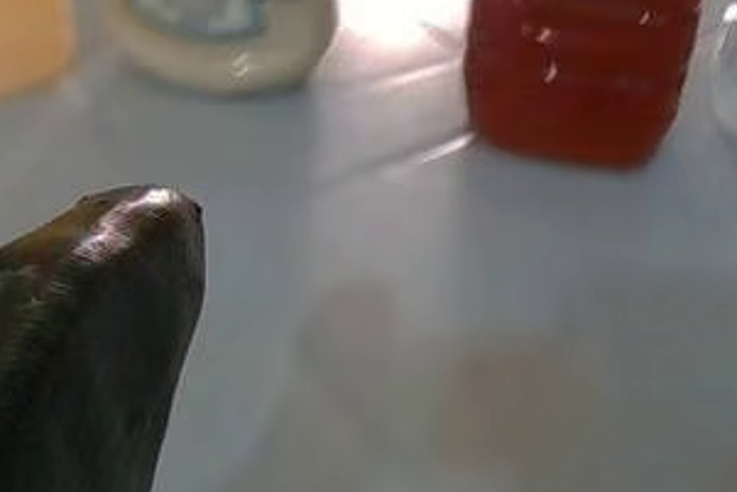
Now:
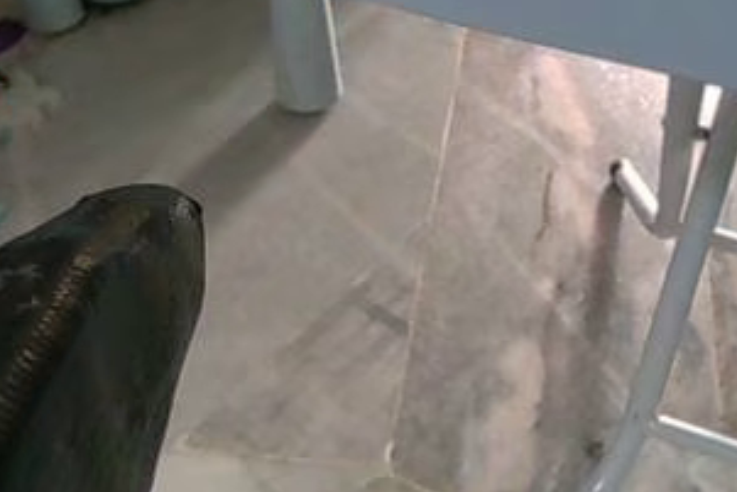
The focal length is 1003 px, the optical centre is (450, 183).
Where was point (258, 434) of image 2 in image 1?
out of view
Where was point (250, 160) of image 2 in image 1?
out of view
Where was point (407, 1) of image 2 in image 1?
out of view
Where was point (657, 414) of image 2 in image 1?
out of view
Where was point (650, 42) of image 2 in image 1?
out of view
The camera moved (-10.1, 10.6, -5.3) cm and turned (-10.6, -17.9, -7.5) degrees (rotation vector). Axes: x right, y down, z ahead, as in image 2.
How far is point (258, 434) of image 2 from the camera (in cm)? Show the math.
In image 1: out of view, so can't triangulate
Estimated depth ≈ 97.1 cm
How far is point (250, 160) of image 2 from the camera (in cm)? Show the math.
In image 1: out of view, so can't triangulate
Estimated depth ≈ 123.6 cm
